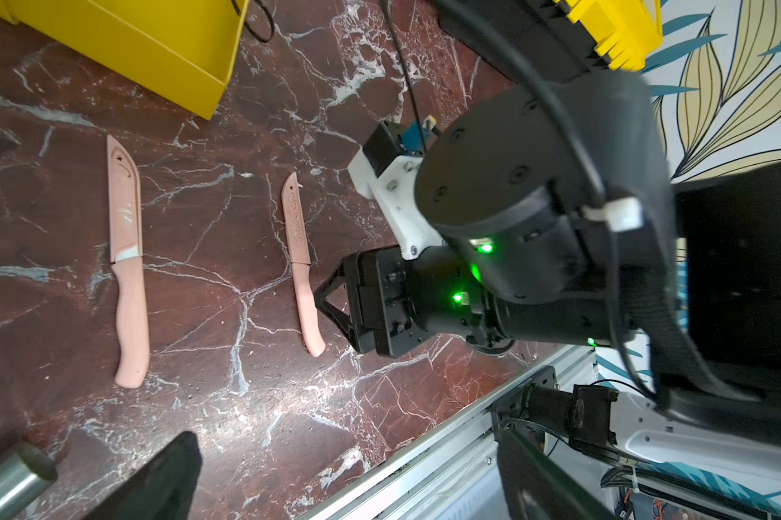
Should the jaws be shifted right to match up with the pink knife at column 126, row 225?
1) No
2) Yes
1)
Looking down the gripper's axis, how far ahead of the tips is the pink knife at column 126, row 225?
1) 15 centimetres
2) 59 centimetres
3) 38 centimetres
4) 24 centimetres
1)
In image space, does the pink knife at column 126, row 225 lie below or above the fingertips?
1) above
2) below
1)
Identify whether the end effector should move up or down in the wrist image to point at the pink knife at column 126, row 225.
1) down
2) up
2)
